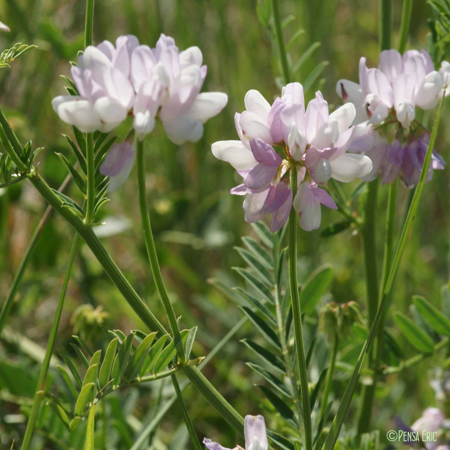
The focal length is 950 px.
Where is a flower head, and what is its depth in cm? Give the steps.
Pixel: (141, 89)
Opposite edges: (56, 97), (225, 95)
Size in the image = sqrt((225 - 56)^2 + (97 - 95)^2) = 169 px
Real size ≈ 3.5 cm
Depth = focal length * real size / size in the image = 950 * 3.5 / 169 = 19.7 cm
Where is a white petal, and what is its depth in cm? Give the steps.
Pixel: (307, 207)
Opposite edges: (302, 182), (312, 230)
Size in the image = sqrt((312 - 302)^2 + (230 - 182)^2) = 49 px
Real size ≈ 1.0 cm
Depth = focal length * real size / size in the image = 950 * 1.0 / 49 = 19.4 cm
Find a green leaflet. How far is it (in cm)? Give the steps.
Pixel: (315, 288)
Opposite edges: (302, 312), (329, 265)
Size in the image = sqrt((329 - 302)^2 + (312 - 265)^2) = 54 px
Real size ≈ 1.6 cm
Depth = focal length * real size / size in the image = 950 * 1.6 / 54 = 28.1 cm
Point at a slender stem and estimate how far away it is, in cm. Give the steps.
Pixel: (380, 332)
Opposite edges: (365, 431), (396, 183)
Size in the image = sqrt((396 - 365)^2 + (431 - 183)^2) = 250 px
Real size ≈ 6.8 cm
Depth = focal length * real size / size in the image = 950 * 6.8 / 250 = 25.8 cm
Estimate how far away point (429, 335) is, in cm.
28.2
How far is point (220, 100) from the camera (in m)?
0.199
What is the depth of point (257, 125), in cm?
20.0
